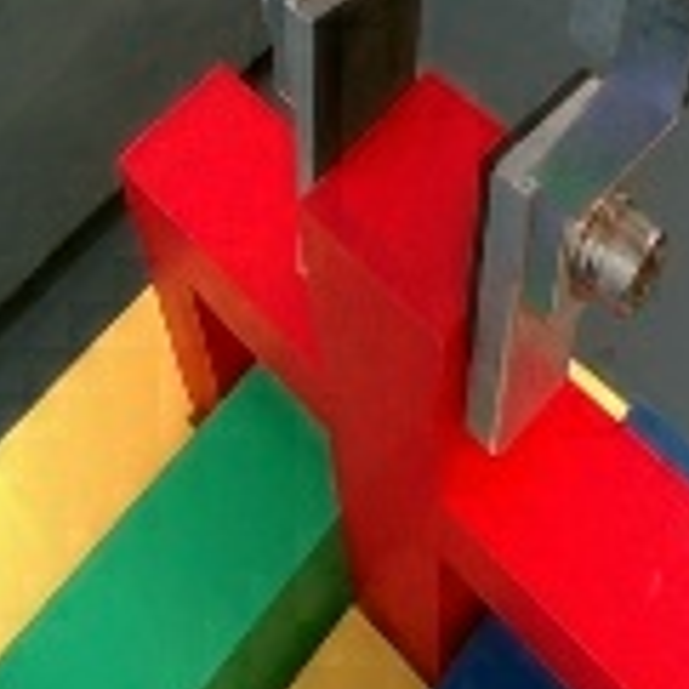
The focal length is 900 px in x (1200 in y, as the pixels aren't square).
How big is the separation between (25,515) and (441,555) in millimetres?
123

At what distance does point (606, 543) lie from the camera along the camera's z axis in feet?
0.49

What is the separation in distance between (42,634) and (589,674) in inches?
4.44

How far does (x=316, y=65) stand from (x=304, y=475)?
8.3cm

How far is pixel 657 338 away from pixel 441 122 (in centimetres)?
18.6

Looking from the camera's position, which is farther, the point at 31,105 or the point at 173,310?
the point at 31,105

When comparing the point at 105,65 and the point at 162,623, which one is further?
the point at 105,65

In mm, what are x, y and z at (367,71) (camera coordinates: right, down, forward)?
(4, -32, 144)

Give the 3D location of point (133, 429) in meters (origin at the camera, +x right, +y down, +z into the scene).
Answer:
(-0.057, 0.018, 0.243)

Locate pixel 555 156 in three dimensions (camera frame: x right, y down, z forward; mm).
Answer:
(27, -17, 114)

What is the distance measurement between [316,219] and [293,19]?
22 mm

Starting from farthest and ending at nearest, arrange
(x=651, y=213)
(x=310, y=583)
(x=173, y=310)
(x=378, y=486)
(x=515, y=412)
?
(x=651, y=213) > (x=173, y=310) > (x=310, y=583) > (x=378, y=486) > (x=515, y=412)

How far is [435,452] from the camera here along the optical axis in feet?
0.48

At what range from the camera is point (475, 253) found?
0.420 feet

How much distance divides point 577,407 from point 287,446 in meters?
0.07

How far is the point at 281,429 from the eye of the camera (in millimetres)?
205

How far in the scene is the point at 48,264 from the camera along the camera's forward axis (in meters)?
0.35

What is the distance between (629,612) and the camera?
0.14 metres

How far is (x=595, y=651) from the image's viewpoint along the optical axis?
139 mm

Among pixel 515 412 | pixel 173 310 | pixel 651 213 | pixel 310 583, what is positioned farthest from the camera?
pixel 651 213

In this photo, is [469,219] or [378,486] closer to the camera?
[469,219]

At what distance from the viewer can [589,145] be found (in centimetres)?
11.3

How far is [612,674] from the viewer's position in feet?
0.45
